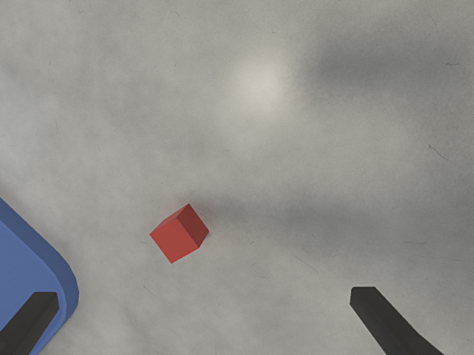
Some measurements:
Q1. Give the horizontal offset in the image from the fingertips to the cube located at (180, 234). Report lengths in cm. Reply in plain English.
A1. Just about 1.6cm left.

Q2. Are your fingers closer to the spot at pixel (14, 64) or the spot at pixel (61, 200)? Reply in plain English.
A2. That would be the spot at pixel (61, 200).

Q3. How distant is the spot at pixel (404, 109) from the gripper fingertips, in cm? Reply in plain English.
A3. Distance is 17.0cm.

